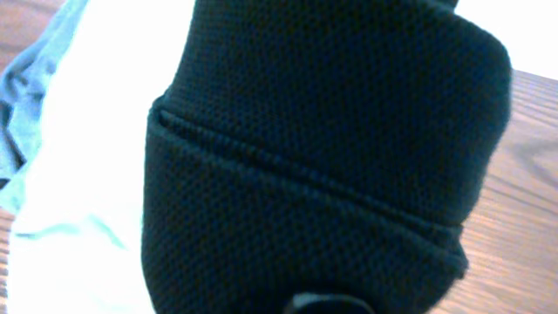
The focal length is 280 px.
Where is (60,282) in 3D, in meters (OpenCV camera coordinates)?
(-0.159, 0.090, 0.202)

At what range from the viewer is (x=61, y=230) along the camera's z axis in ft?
0.672

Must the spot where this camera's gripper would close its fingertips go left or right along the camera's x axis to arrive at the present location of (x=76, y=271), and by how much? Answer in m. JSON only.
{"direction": "left", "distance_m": 0.148}

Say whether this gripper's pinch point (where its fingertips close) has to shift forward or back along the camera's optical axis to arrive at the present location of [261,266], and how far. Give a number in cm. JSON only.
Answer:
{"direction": "back", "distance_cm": 3.6}

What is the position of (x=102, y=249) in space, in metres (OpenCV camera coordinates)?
(-0.130, 0.067, 0.205)

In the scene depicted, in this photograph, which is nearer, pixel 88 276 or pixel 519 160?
pixel 88 276

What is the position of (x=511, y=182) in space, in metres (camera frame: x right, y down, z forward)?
(0.246, 0.027, 0.299)

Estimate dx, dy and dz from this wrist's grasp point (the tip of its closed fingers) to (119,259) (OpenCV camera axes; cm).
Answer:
(-11.7, 4.0, 10.9)

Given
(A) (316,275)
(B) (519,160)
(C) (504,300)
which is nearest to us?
(A) (316,275)

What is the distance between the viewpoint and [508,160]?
0.997ft

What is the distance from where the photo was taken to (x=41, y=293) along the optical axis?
20.2 cm

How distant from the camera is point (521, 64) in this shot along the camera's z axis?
0.327 meters

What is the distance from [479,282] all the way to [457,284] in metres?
0.024

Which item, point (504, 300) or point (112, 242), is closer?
point (112, 242)

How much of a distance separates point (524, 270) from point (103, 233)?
1.266 feet

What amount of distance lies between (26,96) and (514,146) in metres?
0.483

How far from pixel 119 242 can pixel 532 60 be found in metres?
0.465

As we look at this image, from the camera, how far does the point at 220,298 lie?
0.200 ft

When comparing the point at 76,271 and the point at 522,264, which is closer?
the point at 76,271

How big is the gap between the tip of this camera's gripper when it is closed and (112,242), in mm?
167

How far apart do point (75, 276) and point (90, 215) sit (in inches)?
1.76

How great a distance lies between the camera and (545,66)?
1.075ft

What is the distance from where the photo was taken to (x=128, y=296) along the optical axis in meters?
0.204

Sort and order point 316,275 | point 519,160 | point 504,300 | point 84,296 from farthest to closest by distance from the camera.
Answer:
1. point 519,160
2. point 504,300
3. point 84,296
4. point 316,275

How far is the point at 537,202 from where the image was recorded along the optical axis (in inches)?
11.69

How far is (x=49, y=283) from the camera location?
0.663 ft

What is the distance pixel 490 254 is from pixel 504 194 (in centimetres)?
6.5
